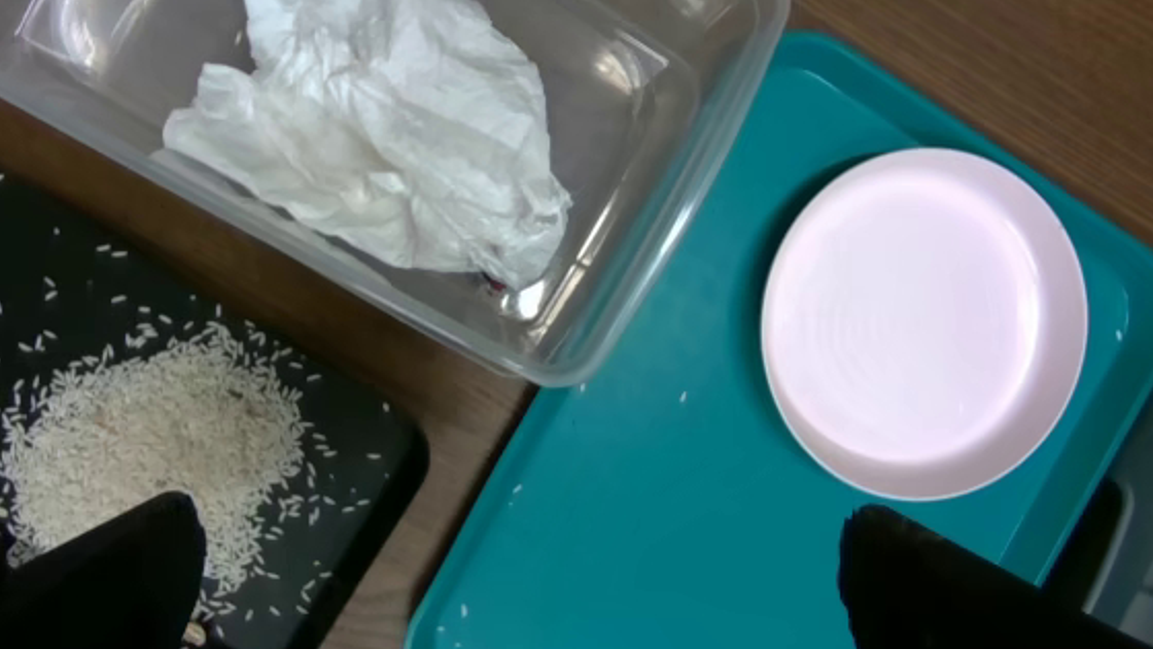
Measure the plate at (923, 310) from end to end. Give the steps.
True size ~ 19.2 cm
Edges: (924, 149), (924, 499)
Size in pixels = 499 - 149 = 350 px
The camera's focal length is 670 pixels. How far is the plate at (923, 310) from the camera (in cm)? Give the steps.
Depth = focal length * true size / size in pixels = 670 * 19.2 / 350 = 36.8 cm
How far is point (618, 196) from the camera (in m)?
0.351
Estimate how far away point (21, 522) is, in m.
0.326
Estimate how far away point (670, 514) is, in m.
0.362
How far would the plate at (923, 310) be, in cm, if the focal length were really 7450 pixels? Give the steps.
Depth = focal length * true size / size in pixels = 7450 * 19.2 / 350 = 408.7 cm
